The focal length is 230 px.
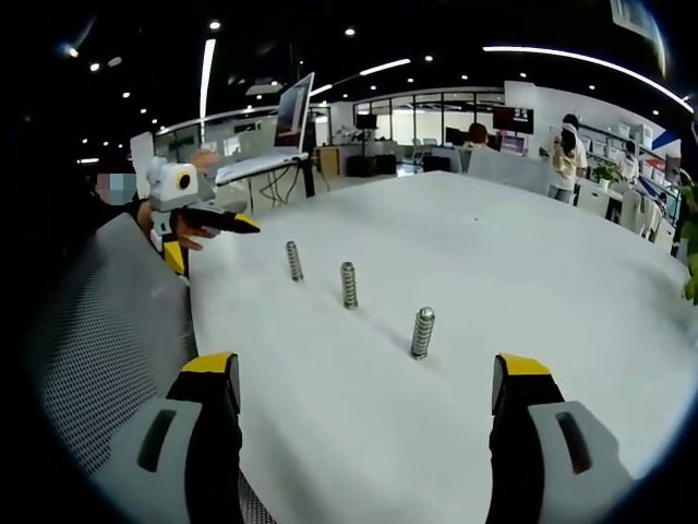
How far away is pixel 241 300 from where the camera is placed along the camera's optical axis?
296 mm

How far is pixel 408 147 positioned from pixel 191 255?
572.8 centimetres

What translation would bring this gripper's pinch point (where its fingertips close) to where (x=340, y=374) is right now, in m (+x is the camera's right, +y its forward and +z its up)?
(-0.020, 0.067, -0.045)

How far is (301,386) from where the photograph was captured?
0.596ft

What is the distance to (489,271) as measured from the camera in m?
0.32

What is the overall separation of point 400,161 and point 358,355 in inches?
227.88

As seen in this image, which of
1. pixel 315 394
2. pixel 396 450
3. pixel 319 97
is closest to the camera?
pixel 396 450

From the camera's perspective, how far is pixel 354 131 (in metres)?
5.15

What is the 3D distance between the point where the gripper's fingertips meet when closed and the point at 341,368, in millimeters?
87

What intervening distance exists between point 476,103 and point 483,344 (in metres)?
5.62

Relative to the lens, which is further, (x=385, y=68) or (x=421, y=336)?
(x=385, y=68)

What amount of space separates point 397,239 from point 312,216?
0.26 metres

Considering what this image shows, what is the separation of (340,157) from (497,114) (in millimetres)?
3607

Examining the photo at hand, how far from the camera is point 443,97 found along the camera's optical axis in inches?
169.76

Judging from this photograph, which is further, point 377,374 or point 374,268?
point 374,268

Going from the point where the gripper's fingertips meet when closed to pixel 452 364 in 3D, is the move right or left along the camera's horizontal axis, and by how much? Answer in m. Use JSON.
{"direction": "right", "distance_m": 0.086}

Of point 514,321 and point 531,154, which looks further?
point 531,154

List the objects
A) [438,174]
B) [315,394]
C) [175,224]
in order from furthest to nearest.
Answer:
[438,174], [175,224], [315,394]

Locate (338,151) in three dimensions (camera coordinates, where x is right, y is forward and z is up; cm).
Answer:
(-45.8, 503.6, 253.3)

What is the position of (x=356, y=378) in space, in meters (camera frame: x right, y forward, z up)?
(-0.002, 0.189, -0.108)

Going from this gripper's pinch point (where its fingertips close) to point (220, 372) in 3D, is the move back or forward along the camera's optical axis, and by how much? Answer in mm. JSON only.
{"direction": "back", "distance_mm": 49}

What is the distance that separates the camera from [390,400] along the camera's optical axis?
6.56 inches

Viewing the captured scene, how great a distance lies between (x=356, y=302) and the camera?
0.27m

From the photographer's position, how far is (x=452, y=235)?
1.455 ft

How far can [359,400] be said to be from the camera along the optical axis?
0.17 m

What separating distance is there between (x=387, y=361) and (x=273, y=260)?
28.0cm

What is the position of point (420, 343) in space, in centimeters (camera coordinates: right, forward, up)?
(5.6, 19.2, -7.6)
